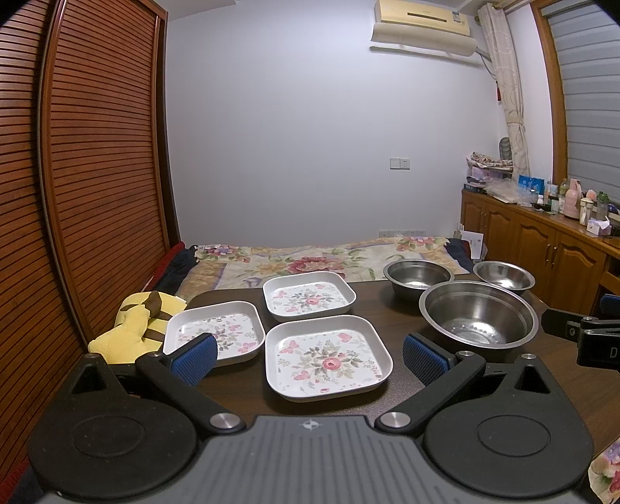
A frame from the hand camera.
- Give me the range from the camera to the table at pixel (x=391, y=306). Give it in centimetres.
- 47.4 centimetres
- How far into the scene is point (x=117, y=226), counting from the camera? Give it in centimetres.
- 88.3 centimetres
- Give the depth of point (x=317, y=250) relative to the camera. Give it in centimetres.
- 158.2 centimetres
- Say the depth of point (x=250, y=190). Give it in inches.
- 85.9 inches
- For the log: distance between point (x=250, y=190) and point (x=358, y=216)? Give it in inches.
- 34.7 inches
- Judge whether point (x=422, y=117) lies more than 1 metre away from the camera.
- yep
